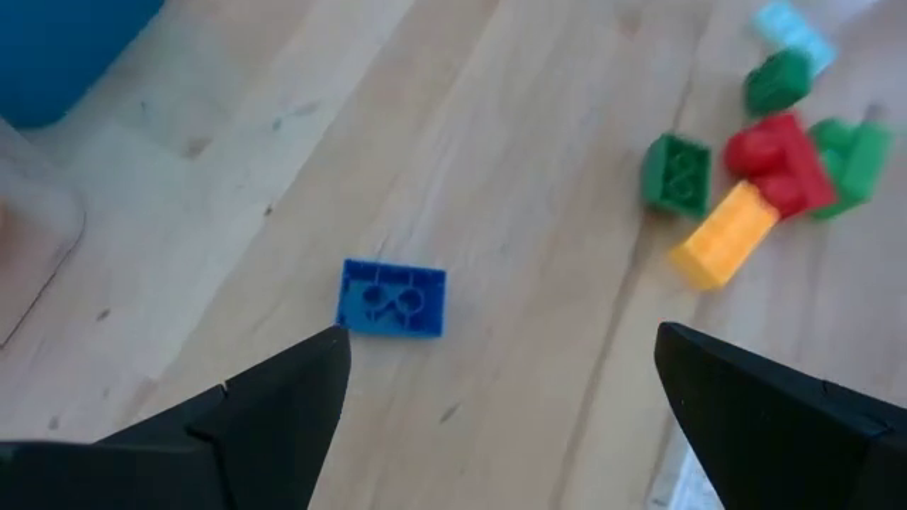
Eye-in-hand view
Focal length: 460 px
[request] Which side of the small yellow plastic brick at [710, 255] is the inner side, facing the small blue brick at [391, 295], in the image, left or right?
[reply] Left.
[request] When packing items in order from the camera's right side to its left side, would the gripper be packed after the small yellow plastic brick at [710, 255]?
[reply] Yes.
[request] If the small blue brick at [391, 295] were shoved straight toward the green brick at [678, 157], which way would it slide in the camera's view, left or right?
[reply] Right.
[request] If the image is revealed gradually from the bottom up, which of the small yellow plastic brick at [710, 255] or the green brick at [678, 157] appears last?
[reply] The green brick.
